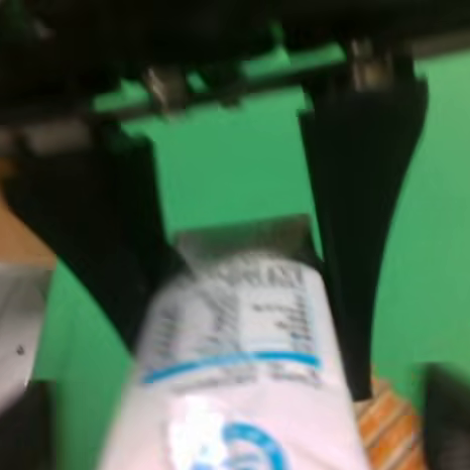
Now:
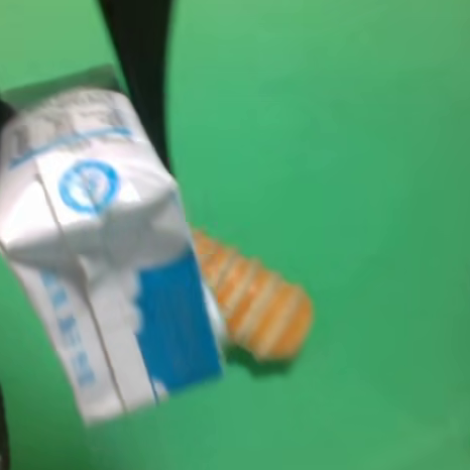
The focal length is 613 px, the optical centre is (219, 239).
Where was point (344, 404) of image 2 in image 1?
out of view
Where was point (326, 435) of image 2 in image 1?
out of view
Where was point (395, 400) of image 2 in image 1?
out of view
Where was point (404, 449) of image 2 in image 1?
out of view
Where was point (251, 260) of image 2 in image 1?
hidden
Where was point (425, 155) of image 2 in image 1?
out of view
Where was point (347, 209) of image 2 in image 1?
out of view
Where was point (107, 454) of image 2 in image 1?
out of view
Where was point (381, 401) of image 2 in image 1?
out of view
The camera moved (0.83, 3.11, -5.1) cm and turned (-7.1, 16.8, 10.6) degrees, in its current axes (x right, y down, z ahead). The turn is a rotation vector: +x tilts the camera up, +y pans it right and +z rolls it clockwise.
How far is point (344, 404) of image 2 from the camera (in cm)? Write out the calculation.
Same point in image 1: out of view, so can't triangulate
Depth: about 45.5 cm
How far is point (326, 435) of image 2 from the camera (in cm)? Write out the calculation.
Same point in image 1: out of view, so can't triangulate
Depth: about 44.7 cm
